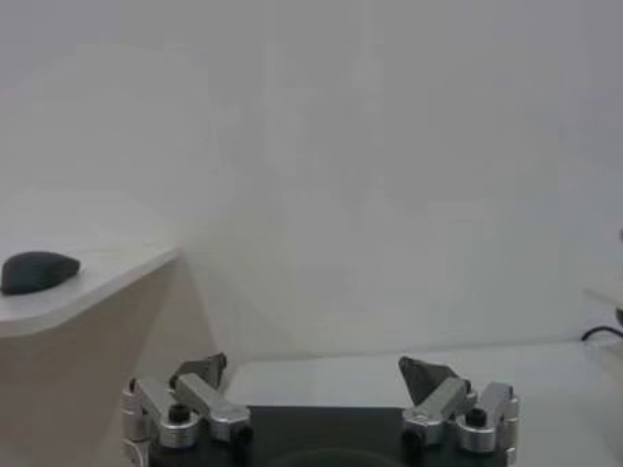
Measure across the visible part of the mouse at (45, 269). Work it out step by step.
True span ≈ 8.9 cm
Edge pixels: (1, 276), (80, 265)
Span in pixels = √((80 − 1)² + (276 − 265)²) = 80 px
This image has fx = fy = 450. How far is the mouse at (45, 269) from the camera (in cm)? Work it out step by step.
Depth = focal length × true span ÷ span in pixels = 450 × 8.9 ÷ 80 = 50.1 cm
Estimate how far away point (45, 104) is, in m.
0.675
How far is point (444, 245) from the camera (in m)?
0.687
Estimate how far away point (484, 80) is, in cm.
63.0
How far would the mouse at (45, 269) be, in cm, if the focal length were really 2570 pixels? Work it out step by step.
Depth = focal length × true span ÷ span in pixels = 2570 × 8.9 ÷ 80 = 285.9 cm
